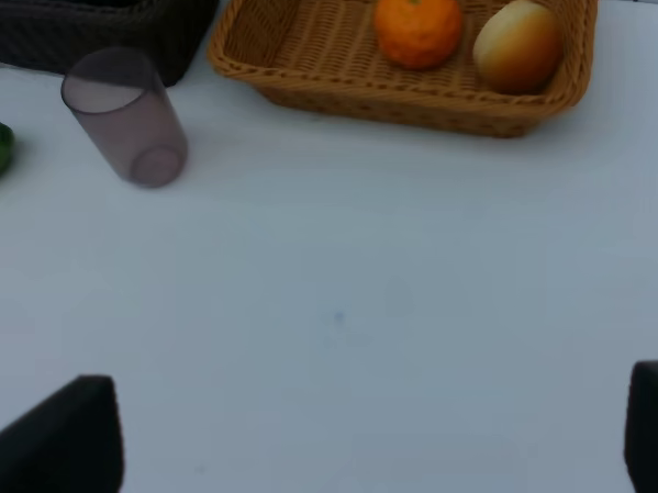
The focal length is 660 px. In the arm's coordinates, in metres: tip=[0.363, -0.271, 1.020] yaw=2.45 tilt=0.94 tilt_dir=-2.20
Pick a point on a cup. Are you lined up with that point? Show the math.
Cup: at (123, 118)
Where the gripper would land if lowered straight down: below the picture
Error right in the picture ~ -0.185 m
Error up in the picture ~ 0.282 m
Picture right, in the arm's axes = (cos(yaw), sin(yaw)) = (cos(2.45), sin(2.45)) = (-0.770, 0.638)
Picture up, in the arm's axes = (-sin(yaw), cos(yaw)) = (-0.638, -0.770)
Move = error right * picture right + error up * picture up = -0.185 * (-0.770, 0.638) + 0.282 * (-0.638, -0.770) = (-0.037, -0.335) m
New position = tip + move = (0.363, -0.271) + (-0.037, -0.335) = (0.326, -0.606) m
Length of the move = sqrt((-0.037)**2 + (-0.335)**2) = 0.337 m
Lined up (within 0.02 m)? 0.337 >= 0.02, so no
